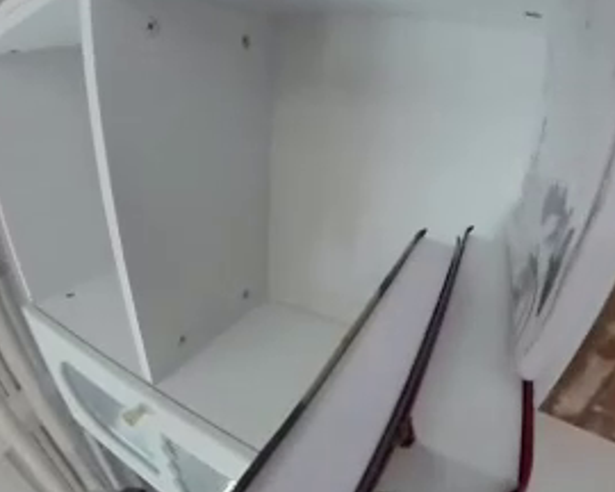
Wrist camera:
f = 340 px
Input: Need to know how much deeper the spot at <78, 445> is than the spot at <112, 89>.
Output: 39.3 in
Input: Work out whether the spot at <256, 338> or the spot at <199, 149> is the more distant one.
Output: The spot at <256, 338>
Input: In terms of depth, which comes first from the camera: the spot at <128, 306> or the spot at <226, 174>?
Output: The spot at <128, 306>
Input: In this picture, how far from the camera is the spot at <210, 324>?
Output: 16.3 in
